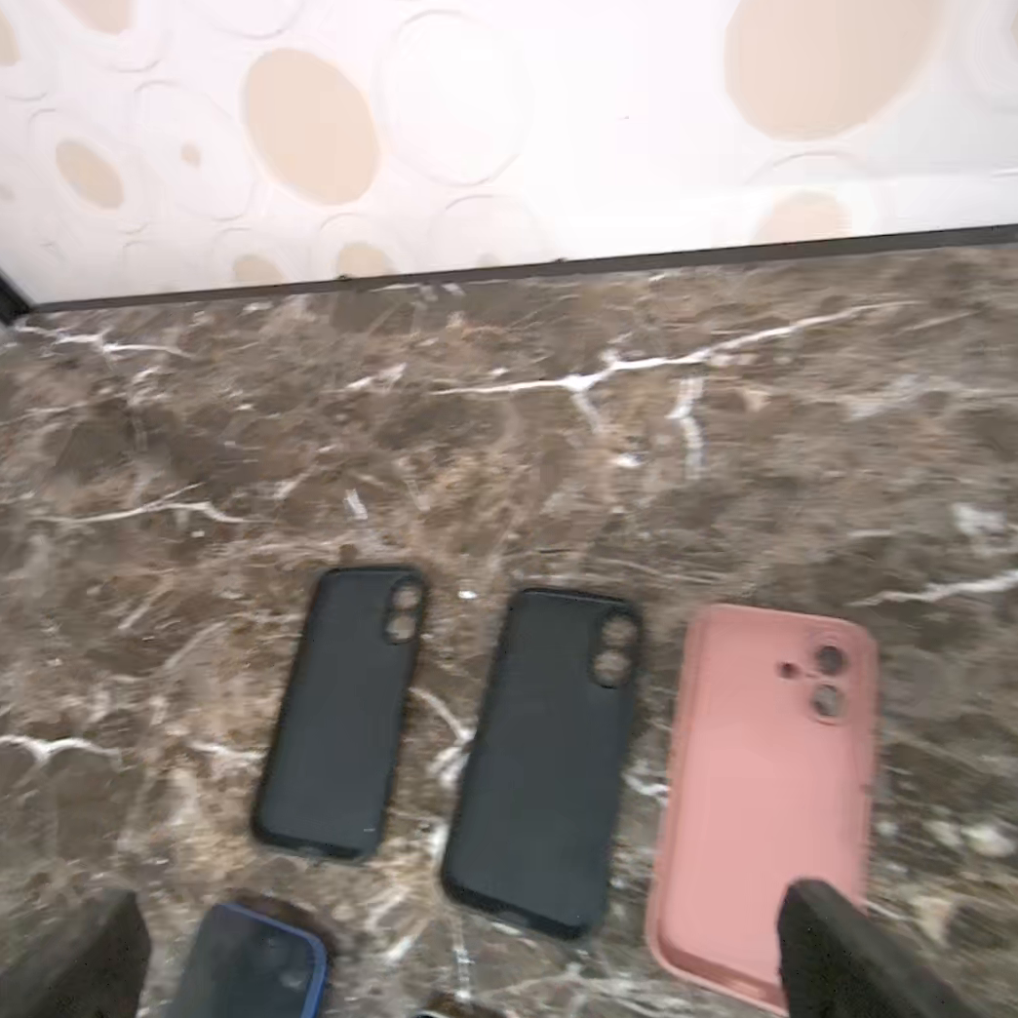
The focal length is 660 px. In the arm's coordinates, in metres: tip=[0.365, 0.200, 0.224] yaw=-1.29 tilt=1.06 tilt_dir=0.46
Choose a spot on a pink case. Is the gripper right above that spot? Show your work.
Pink case: pixel (762, 777)
Going straight down, the gripper lands at: (614, 962)
Error right in the picture ≈ 0.071 m
Error up in the picture ≈ 0.062 m
Picture right, in the arm's axes = (cos(yaw), sin(yaw)) = (cos(-1.29), sin(-1.29)) = (0.277, -0.961)
Picture up, in the arm's axes = (-sin(yaw), cos(yaw)) = (0.961, 0.277)
Move = error right * picture right + error up * picture up = 0.071 * (0.277, -0.961) + 0.062 * (0.961, 0.277) = (0.079, -0.051) m
Target = tip + move = (0.365, 0.200) + (0.079, -0.051) = (0.444, 0.149) m
Length of the move = sqrt(0.079^2 + (-0.051)^2) = 0.094 m
Lined up (within 0.02 m)? 0.094 >= 0.02, so no
